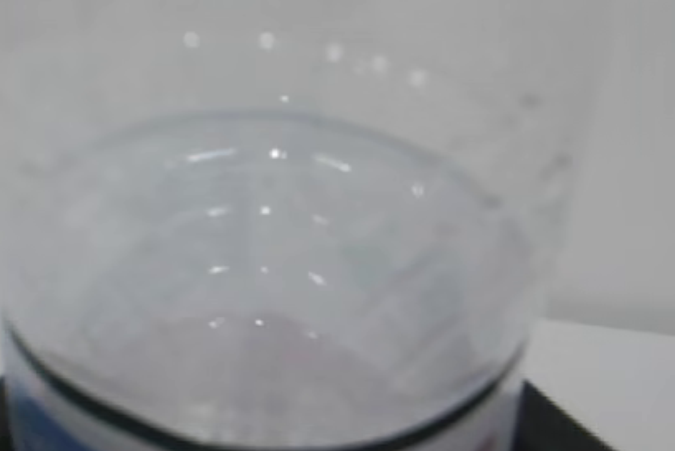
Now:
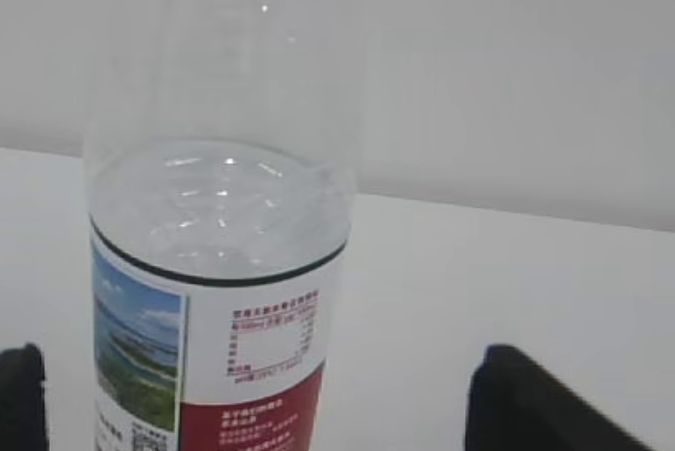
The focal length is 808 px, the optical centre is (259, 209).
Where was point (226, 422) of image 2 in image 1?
out of view
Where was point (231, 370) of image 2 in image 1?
out of view
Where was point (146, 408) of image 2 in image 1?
out of view
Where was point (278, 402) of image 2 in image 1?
out of view
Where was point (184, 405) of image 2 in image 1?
out of view
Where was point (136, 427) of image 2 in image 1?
out of view
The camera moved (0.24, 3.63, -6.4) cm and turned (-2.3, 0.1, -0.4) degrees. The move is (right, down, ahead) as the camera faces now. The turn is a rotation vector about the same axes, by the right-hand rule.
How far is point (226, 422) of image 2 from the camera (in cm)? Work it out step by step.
In image 1: out of view, so can't triangulate
Depth by eye: about 18.5 cm
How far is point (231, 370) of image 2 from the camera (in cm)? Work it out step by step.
In image 1: out of view, so can't triangulate
Depth by eye: about 17.5 cm
